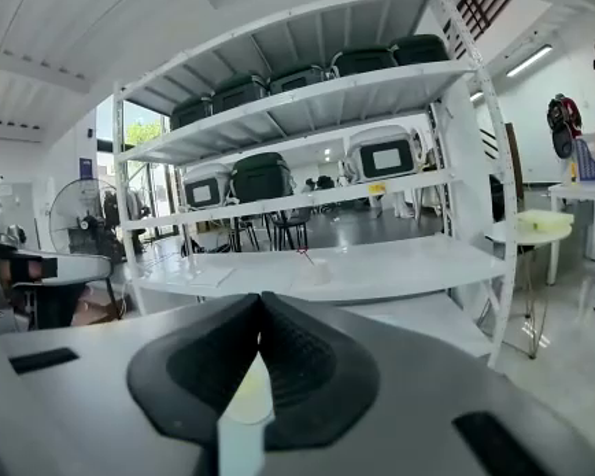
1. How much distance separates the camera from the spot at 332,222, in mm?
4311
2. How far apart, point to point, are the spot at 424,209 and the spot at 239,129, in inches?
142.4
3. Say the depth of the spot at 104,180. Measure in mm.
3406
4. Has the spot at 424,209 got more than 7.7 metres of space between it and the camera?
no
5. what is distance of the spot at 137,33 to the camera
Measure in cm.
99.6
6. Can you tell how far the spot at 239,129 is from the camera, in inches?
39.4
